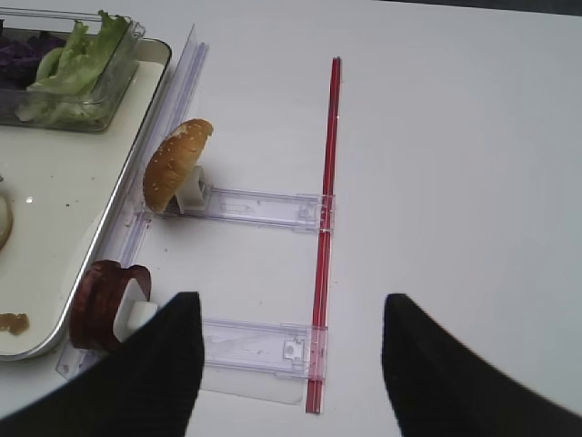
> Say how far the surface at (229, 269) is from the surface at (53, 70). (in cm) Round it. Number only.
28
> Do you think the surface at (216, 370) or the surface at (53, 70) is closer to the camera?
surface at (216, 370)
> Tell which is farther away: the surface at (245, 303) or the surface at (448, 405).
surface at (245, 303)
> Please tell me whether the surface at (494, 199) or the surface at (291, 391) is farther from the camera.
surface at (494, 199)
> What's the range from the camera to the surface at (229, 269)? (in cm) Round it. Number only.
37
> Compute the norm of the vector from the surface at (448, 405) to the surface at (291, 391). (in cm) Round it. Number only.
27
